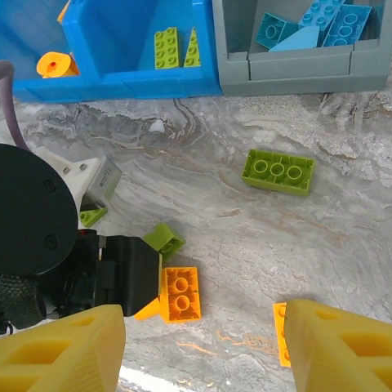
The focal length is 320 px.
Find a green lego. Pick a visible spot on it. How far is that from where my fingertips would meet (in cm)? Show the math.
Where the fingertips would meet: at (203, 316), depth ≈ 9.3 cm
Green lego: at (278, 171), depth ≈ 31.0 cm
Forward = object depth - fingertip depth = 31.0 - 9.3 = 21.7 cm
Right of the fingertips ≈ 7.5 cm
Down from the fingertips ≈ -5.9 cm
Distance = sqrt(forward^2 + right^2 + down^2) = sqrt(21.7^2 + 7.5^2 + (-5.9)^2) = 23.7 cm
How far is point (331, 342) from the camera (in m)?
0.066
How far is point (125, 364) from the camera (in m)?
0.310
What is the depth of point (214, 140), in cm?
35.9
